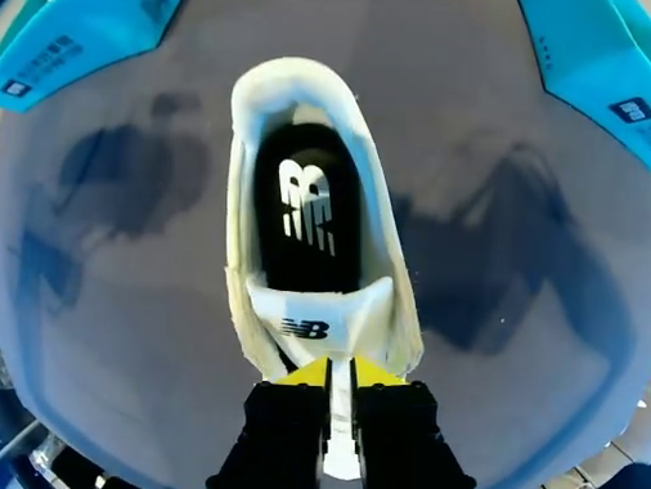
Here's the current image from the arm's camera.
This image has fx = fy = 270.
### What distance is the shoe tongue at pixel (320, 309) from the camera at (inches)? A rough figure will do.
4 inches

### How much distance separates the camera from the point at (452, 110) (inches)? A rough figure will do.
8 inches

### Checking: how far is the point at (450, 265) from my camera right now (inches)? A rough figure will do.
8 inches

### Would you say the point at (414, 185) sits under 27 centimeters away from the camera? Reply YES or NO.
YES

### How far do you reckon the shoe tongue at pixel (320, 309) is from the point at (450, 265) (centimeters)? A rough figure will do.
15 centimeters

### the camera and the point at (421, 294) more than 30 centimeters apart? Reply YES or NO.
NO

